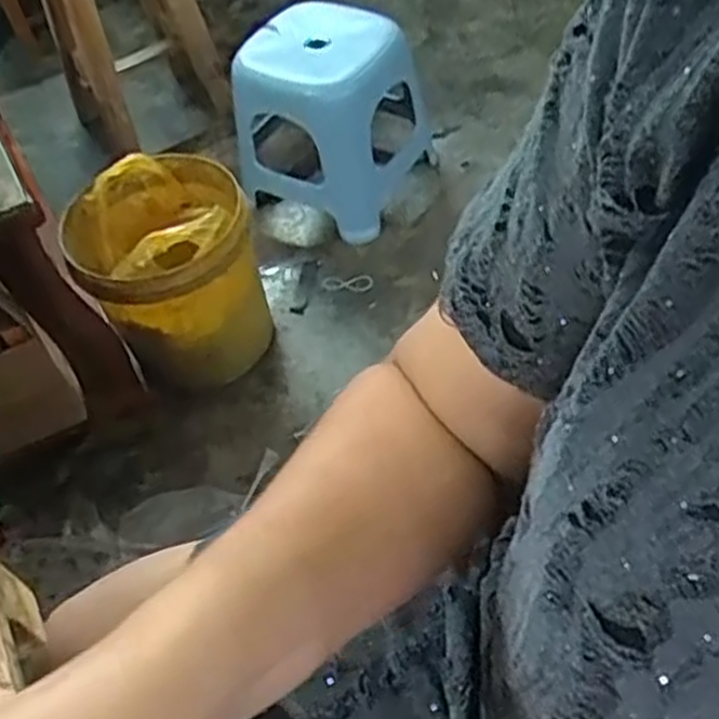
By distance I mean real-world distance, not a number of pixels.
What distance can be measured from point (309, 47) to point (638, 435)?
1332mm

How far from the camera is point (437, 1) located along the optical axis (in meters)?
1.970

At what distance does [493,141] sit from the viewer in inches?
66.86

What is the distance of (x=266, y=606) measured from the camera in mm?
261

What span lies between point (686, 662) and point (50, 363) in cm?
106.2

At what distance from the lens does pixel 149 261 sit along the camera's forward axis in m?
1.130

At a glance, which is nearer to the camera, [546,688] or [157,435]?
[546,688]

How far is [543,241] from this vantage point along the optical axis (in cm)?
27.9

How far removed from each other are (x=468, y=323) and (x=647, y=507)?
11.6 centimetres

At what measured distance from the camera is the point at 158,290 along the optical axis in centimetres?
114.6

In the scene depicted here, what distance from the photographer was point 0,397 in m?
1.122

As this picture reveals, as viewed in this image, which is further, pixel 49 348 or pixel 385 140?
pixel 385 140

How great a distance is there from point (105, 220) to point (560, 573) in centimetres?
115.5

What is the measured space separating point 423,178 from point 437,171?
0.149 ft

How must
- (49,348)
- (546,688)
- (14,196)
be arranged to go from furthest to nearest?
(49,348)
(14,196)
(546,688)

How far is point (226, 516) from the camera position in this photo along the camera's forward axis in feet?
3.909

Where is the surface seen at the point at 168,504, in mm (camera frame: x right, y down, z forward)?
(-283, 215, 1218)

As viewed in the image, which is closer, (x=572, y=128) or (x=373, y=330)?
(x=572, y=128)

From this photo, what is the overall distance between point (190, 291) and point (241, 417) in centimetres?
24.3

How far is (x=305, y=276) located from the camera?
1494mm

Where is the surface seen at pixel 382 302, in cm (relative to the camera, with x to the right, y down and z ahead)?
(4.0, -10.1, 144.4)

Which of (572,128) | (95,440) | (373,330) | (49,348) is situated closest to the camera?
(572,128)

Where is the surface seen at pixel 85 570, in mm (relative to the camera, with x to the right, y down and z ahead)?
(-396, 306, 1193)
